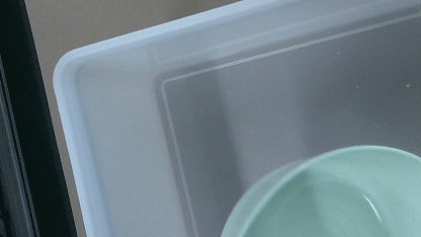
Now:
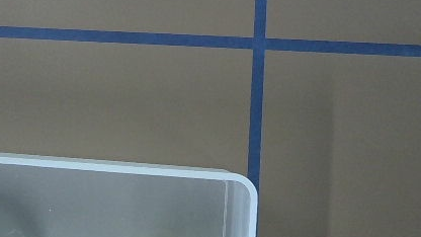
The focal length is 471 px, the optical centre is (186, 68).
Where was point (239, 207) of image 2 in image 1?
out of view
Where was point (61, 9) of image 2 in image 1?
out of view
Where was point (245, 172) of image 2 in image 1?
out of view
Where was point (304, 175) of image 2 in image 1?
out of view
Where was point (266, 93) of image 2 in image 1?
out of view
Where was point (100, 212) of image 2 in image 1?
out of view
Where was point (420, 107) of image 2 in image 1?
out of view
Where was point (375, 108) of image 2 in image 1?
out of view
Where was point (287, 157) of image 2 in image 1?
out of view
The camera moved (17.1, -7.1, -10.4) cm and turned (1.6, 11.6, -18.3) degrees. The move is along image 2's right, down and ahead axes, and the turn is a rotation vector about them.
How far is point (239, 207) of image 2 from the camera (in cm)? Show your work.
In image 1: out of view, so can't triangulate
Estimated depth ≈ 37.8 cm
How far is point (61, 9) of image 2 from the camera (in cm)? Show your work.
In image 1: out of view, so can't triangulate
Estimated depth ≈ 40.9 cm
